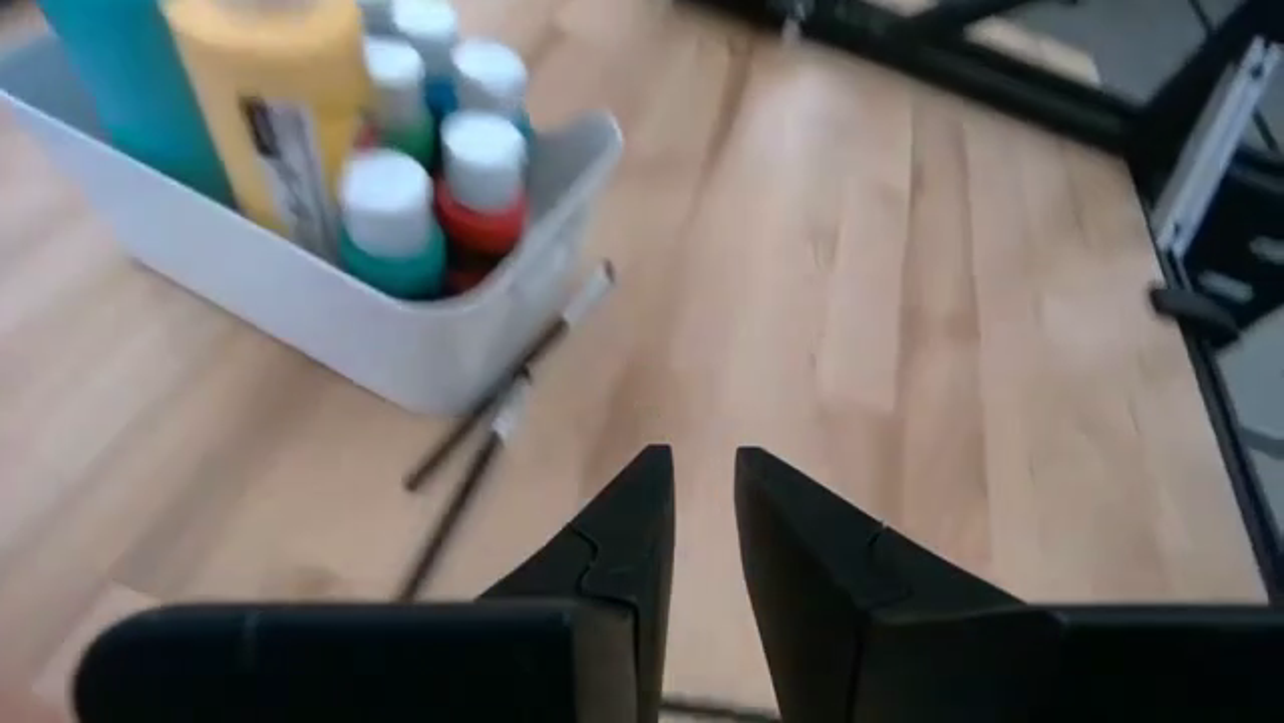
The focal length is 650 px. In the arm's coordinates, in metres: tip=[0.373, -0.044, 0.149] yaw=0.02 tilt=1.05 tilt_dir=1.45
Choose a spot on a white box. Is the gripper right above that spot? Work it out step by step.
White box: pixel (426, 352)
Spot straight below the gripper: (570, 693)
Offset right in the picture ≈ -0.066 m
Offset up in the picture ≈ 0.091 m
Picture right, in the arm's axes = (cos(yaw), sin(yaw)) = (cos(0.02), sin(0.02)) = (1.000, 0.020)
Picture up, in the arm's axes = (-sin(yaw), cos(yaw)) = (-0.020, 1.000)
Move = offset right * picture right + offset up * picture up = -0.066 * (1.000, 0.020) + 0.091 * (-0.020, 1.000) = (-0.068, 0.090) m
New position = tip + move = (0.373, -0.044) + (-0.068, 0.090) = (0.305, 0.046) m
Length of the move = sqrt((-0.068)^2 + 0.090^2) = 0.113 m
Lined up (within 0.02 m)? 0.113 >= 0.02, so no
